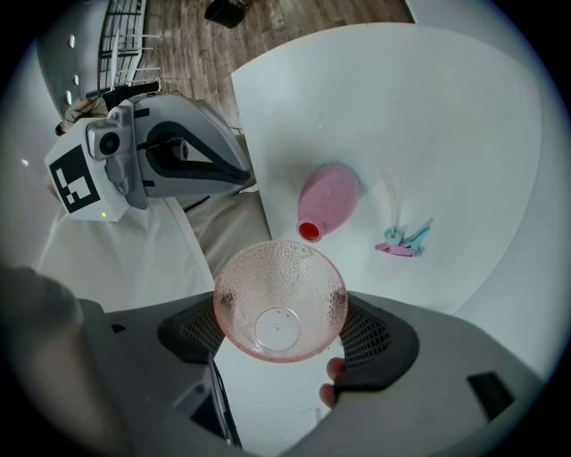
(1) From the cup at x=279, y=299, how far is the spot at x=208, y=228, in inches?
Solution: 8.8 inches or so.
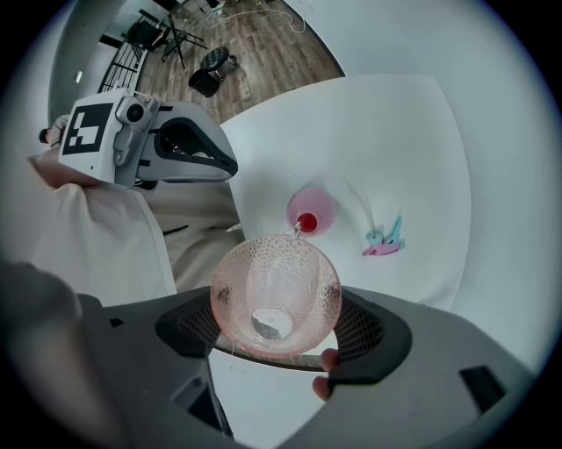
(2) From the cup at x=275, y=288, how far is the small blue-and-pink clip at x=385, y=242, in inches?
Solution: 10.6 inches or so.
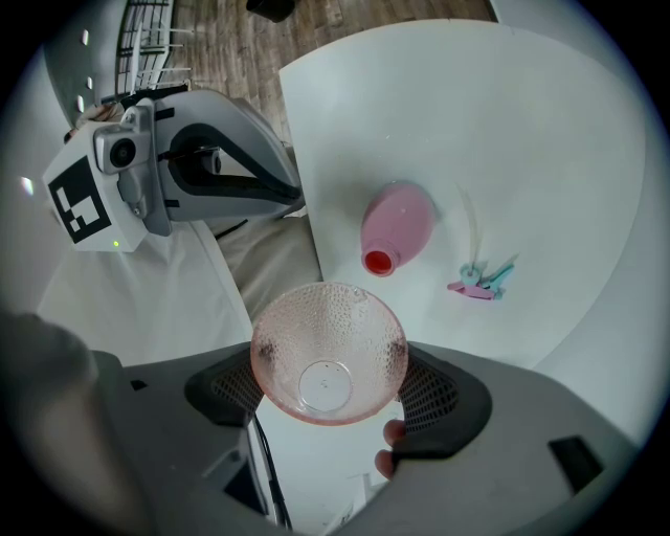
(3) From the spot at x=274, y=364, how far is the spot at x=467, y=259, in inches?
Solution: 11.1 inches or so.
